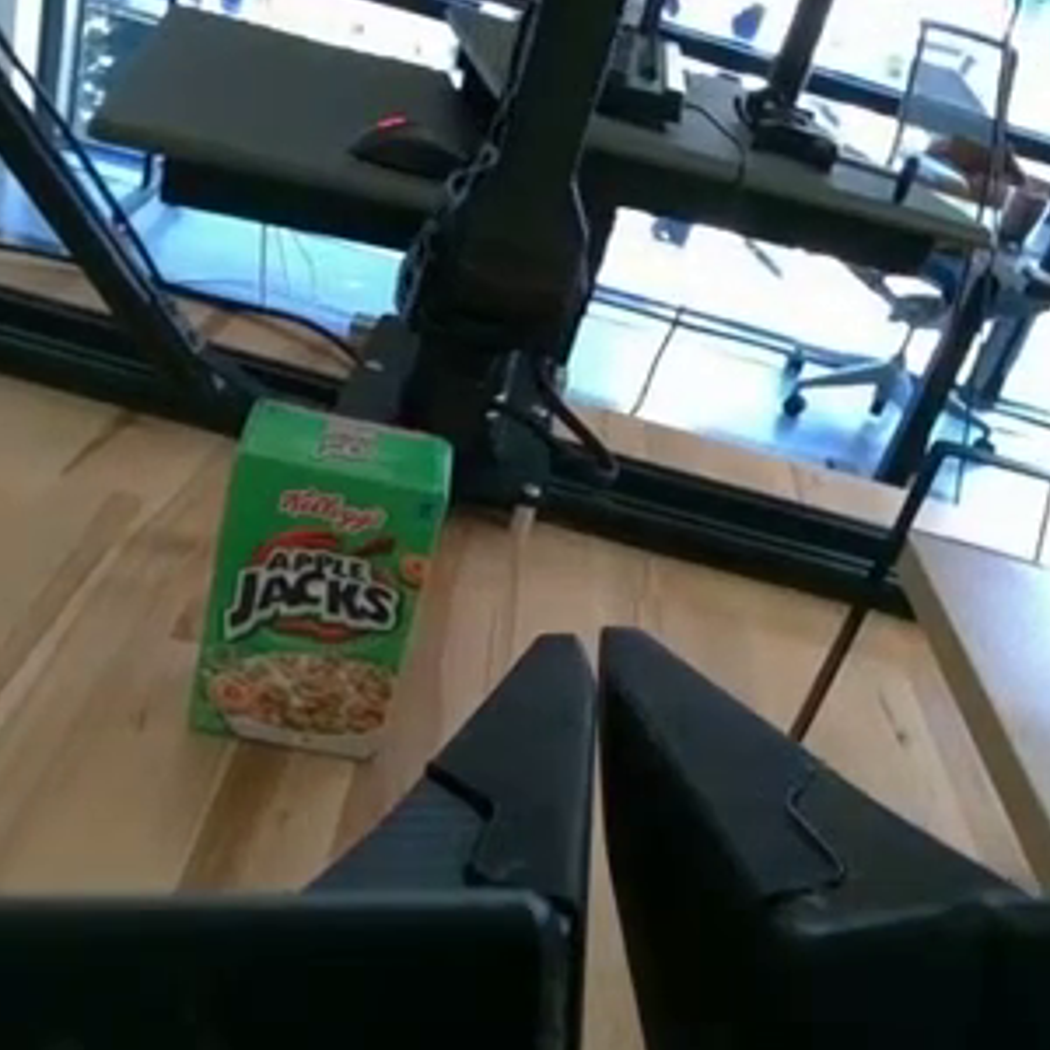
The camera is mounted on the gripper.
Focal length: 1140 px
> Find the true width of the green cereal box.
From the image, the width of the green cereal box is estimated at 0.07 m.
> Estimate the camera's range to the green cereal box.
Seen from the camera, the green cereal box lies at a depth of 0.38 m.
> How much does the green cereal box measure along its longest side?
A ruler laid along the green cereal box would read about 0.13 m.
